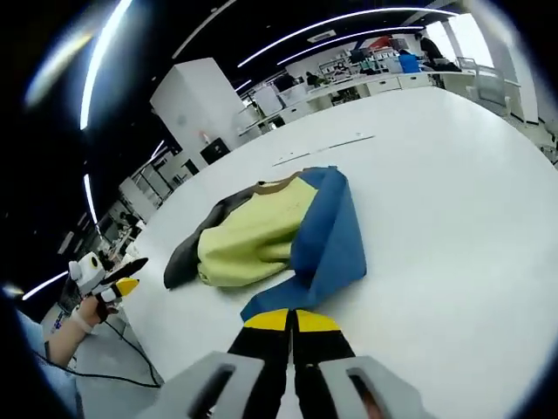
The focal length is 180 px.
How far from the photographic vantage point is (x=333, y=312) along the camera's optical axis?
153 millimetres

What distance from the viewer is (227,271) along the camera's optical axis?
0.696 ft

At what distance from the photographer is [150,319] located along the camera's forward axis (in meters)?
0.280

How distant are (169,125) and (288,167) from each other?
3266 millimetres

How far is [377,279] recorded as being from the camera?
0.502ft

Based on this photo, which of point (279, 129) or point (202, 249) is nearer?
point (202, 249)

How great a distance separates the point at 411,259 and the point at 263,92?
252.6 cm

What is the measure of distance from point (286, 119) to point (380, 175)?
224.2 centimetres

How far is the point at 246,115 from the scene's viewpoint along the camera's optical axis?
87.28 inches

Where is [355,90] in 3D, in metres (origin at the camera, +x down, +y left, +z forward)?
(-3.204, -1.581, 3.307)

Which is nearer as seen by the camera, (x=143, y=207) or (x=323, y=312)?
(x=323, y=312)

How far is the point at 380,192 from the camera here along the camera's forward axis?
0.229 meters

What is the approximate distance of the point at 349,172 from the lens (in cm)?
30.0

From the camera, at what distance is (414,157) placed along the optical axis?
0.789ft

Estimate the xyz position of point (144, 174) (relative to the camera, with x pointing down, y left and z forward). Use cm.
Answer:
(-178.0, 505.5, 478.8)

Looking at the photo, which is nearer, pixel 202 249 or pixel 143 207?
pixel 202 249

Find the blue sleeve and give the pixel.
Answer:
(327, 244)

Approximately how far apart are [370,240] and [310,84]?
5807 mm
